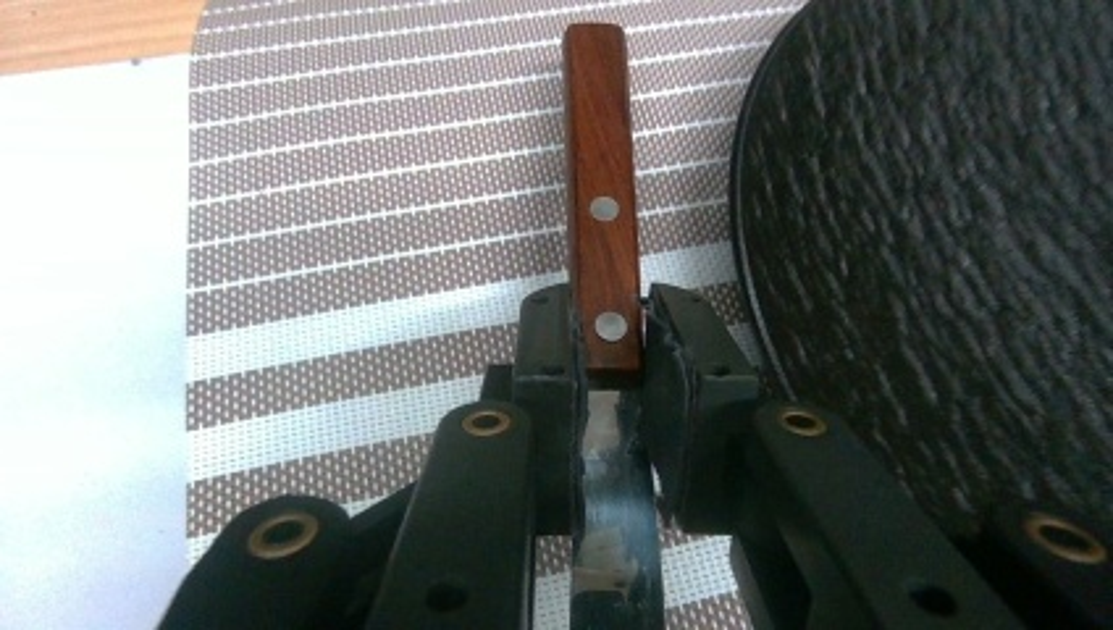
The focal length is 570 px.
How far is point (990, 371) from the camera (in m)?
0.127
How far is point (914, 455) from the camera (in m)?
0.115
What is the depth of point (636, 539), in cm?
8.4
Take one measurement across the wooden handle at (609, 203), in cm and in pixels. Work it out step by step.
True size ≈ 1.1 cm
Edges: (572, 206), (634, 202)
Size in pixels = √((634 - 572)² + (206 - 202)²) = 62 px
